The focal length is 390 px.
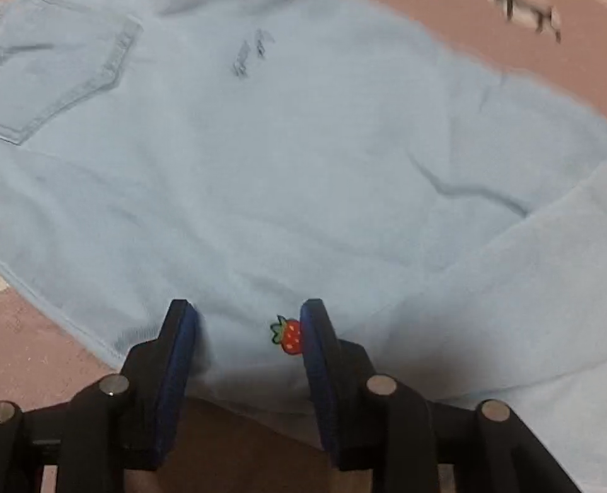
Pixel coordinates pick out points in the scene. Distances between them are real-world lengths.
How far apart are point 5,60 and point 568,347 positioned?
12.88 inches

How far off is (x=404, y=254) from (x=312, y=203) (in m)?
0.033

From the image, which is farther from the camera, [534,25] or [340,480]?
[534,25]

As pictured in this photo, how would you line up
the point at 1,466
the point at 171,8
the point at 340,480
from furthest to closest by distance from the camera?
the point at 171,8, the point at 340,480, the point at 1,466

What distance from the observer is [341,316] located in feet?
0.352

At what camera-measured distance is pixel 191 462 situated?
9.1 centimetres

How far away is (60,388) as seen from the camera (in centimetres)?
9.9

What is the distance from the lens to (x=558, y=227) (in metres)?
0.109

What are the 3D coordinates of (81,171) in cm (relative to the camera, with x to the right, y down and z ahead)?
(-9.1, -3.0, 13.8)

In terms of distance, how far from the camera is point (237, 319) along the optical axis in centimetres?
10.7

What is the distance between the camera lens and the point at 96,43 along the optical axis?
18.0 centimetres

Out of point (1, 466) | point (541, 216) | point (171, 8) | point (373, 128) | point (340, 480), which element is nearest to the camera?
point (1, 466)

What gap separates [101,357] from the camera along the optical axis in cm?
10.4

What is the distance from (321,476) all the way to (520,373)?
62 millimetres

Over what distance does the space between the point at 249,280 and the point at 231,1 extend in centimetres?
15.7

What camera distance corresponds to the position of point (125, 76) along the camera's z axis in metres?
0.165

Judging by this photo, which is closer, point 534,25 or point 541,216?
point 541,216

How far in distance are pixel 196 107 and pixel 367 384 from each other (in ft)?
0.414

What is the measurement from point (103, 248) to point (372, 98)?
116 mm

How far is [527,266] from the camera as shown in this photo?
0.106m

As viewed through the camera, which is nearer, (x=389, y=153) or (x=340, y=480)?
(x=340, y=480)

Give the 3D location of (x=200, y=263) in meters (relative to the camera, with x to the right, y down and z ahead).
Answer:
(-0.031, 0.005, 0.115)

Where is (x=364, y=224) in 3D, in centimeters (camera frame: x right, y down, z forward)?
(1.8, -0.7, 11.7)
